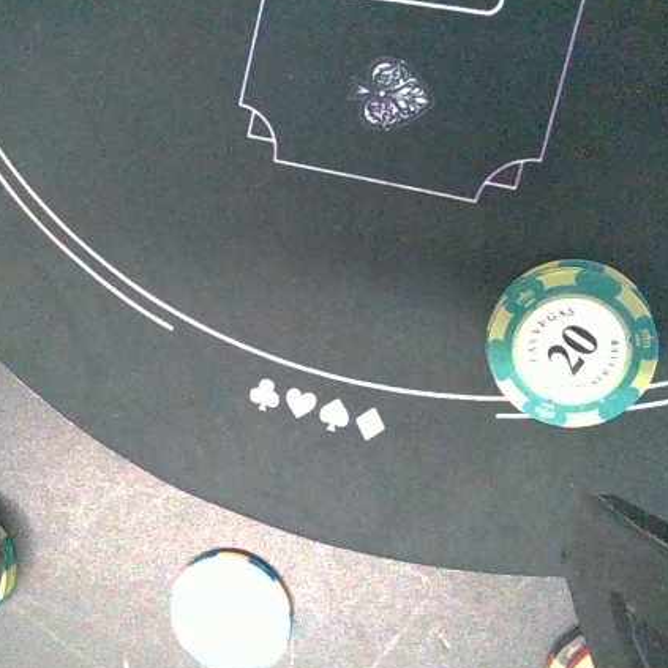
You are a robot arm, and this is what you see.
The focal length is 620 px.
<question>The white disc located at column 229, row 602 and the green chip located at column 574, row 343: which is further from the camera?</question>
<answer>The white disc</answer>
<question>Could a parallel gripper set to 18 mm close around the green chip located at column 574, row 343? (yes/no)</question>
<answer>No</answer>
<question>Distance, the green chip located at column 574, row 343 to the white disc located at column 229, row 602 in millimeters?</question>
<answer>About 128 mm</answer>
